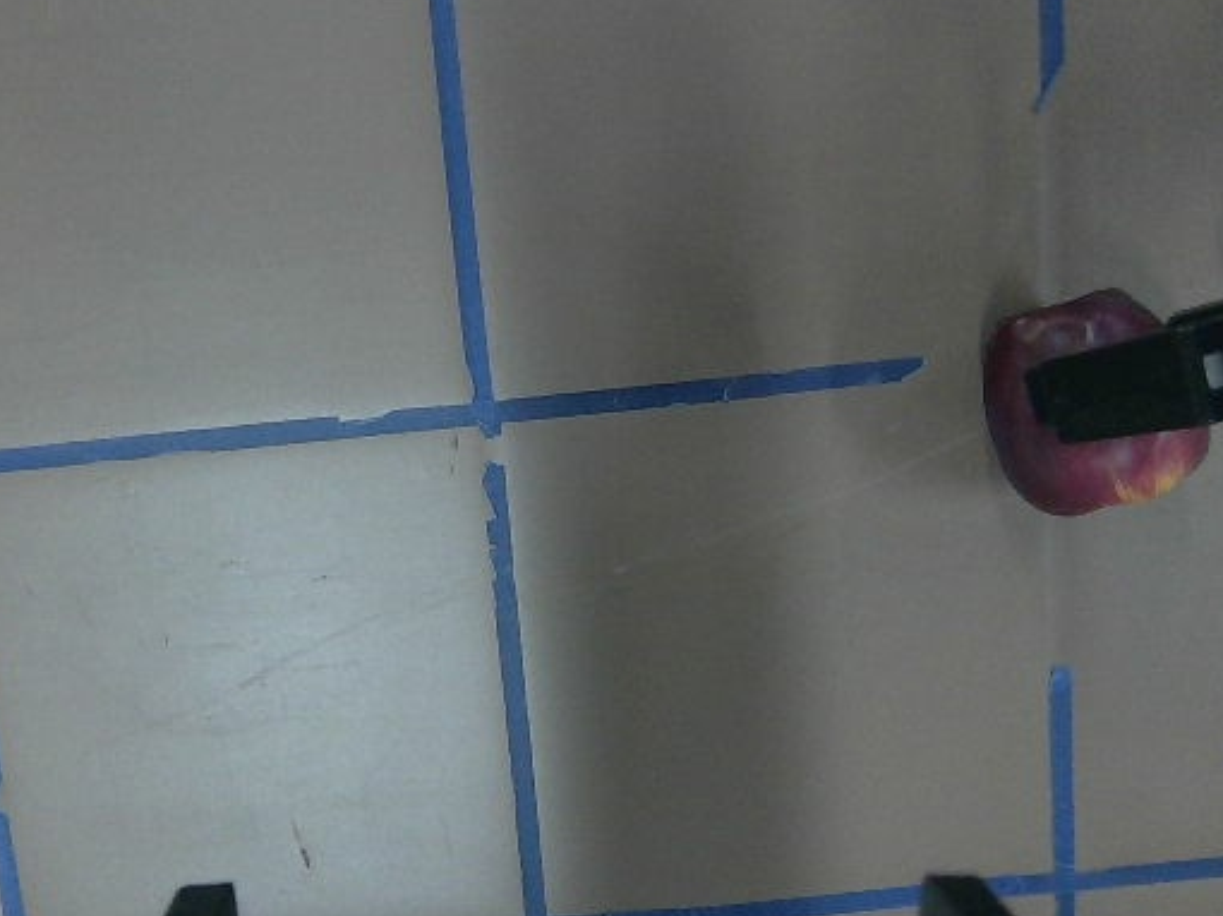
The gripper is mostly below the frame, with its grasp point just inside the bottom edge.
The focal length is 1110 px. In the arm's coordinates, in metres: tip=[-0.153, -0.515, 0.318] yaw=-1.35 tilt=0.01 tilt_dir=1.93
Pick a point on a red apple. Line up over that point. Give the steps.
Red apple: at (1063, 475)
Where the gripper would land: (528, 550)
Gap right in the image: about 0.200 m
Gap up in the image: about 0.034 m
Image right, in the arm's axes = (cos(yaw), sin(yaw)) = (cos(-1.35), sin(-1.35)) = (0.219, -0.976)
Image up, in the arm's axes = (-sin(yaw), cos(yaw)) = (0.976, 0.219)
Move = gap right * image right + gap up * image up = 0.200 * (0.219, -0.976) + 0.034 * (0.976, 0.219) = (0.077, -0.188) m
New position = tip + move = (-0.153, -0.515) + (0.077, -0.188) = (-0.076, -0.703) m
Distance to move = sqrt(0.077^2 + (-0.188)^2) = 0.203 m
Lined up already (within 0.02 m)? 0.203 >= 0.02, so no
